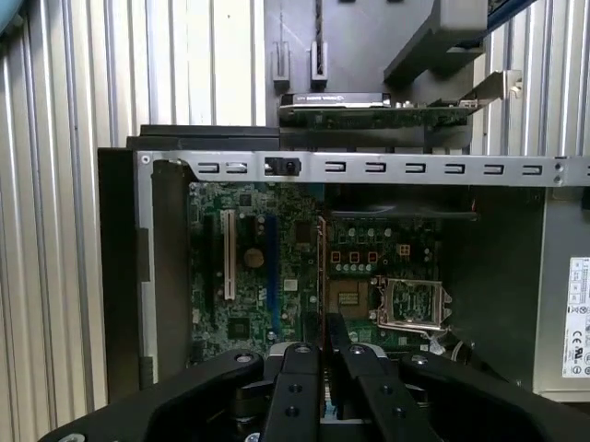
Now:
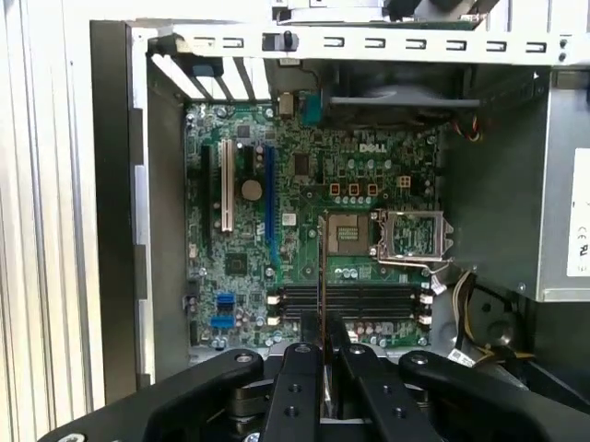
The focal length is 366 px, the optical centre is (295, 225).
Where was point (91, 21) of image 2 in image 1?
[99, 148]
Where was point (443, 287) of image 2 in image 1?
[442, 349]
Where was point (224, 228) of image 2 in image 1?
[227, 297]
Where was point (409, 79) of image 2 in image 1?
[409, 192]
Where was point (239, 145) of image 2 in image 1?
[241, 216]
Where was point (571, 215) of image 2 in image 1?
[566, 318]
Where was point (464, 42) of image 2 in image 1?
[462, 166]
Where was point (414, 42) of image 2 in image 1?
[414, 166]
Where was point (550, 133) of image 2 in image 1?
[546, 243]
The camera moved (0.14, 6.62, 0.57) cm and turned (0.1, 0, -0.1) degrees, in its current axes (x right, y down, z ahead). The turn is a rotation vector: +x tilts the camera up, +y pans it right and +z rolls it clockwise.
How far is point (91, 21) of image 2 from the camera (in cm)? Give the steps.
In image 1: (99, 148)
Lens distortion: small
Without the rotation = (99, 148) rotated by (-0.1, 0, 0.1) degrees = (99, 148)
Parallax in y = 148 - 21 = 127 px
Pixels from centre = 148 - 225 = -77 px
Depth = (focal length × move down - pixels from centre × move ahead) / parallax = (366 × 6.62 - (-77) × 0.57) / 127 = (2422.92 - (-43.89)) / 127 = 2466.81 / 127 = 19.4 cm
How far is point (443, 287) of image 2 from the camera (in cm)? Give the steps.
In image 1: (442, 349)
Lens distortion: small
Without the rotation = (442, 349) rotated by (-0.1, 0, 0.1) degrees = (442, 350)
Parallax in y = 350 - 287 = 63 px
Pixels from centre = 350 - 225 = 125 px
Depth = (focal length × move down - pixels from centre × move ahead) / parallax = (366 × 6.62 - 125 × 0.57) / 63 = (2422.92 - 71.25) / 63 = 2351.67 / 63 = 37.3 cm
